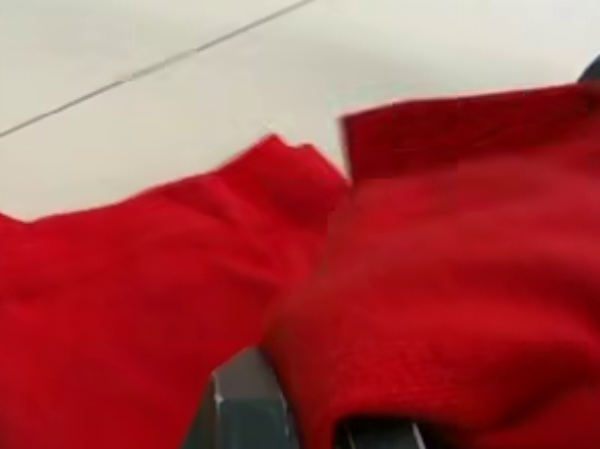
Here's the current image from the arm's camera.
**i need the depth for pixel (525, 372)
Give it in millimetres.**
75 mm

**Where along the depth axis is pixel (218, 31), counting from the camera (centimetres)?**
34.0 cm

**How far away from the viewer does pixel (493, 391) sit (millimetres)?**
73 mm

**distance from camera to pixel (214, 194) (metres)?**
0.228 m

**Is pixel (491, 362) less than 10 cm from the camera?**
yes

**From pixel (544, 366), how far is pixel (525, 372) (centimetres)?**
0.2 cm

